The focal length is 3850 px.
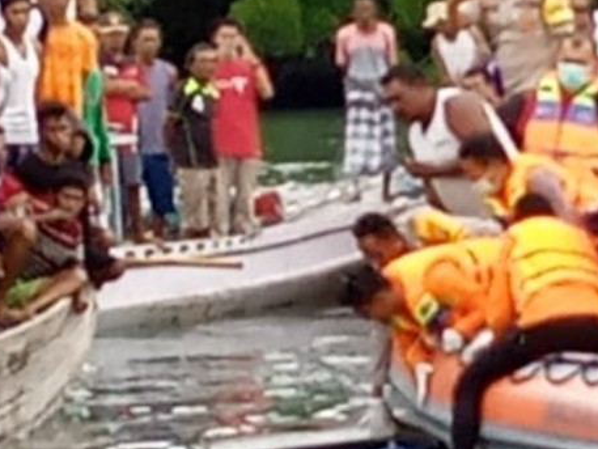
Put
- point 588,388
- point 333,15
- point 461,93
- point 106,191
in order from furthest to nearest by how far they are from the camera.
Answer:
point 333,15
point 106,191
point 461,93
point 588,388

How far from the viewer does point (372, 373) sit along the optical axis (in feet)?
79.0

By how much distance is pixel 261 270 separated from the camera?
93.8 feet

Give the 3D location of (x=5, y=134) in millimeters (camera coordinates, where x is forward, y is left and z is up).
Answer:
(22138, 1683, 518)

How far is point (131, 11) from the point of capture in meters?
77.2

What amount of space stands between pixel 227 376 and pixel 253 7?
5141 centimetres

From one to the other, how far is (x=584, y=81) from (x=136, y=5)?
2255 inches

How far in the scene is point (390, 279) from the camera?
18.7 meters

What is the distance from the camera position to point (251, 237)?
29.4 m

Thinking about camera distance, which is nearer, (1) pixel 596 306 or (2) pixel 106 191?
(1) pixel 596 306

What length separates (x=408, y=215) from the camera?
83.8 feet

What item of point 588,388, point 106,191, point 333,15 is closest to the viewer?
point 588,388

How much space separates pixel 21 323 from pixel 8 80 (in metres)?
1.73

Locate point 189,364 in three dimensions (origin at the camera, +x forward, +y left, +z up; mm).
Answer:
(25187, 717, -914)

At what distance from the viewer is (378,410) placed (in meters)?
20.2

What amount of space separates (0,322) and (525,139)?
128 inches

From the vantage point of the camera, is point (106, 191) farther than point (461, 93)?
Yes

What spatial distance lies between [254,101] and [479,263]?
1161 centimetres

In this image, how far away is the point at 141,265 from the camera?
27179mm

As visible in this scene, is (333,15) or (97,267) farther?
(333,15)

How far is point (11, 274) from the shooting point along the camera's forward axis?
864 inches

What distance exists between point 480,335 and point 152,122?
10241 millimetres

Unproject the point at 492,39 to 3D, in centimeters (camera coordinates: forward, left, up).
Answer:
(2344, -118, 112)
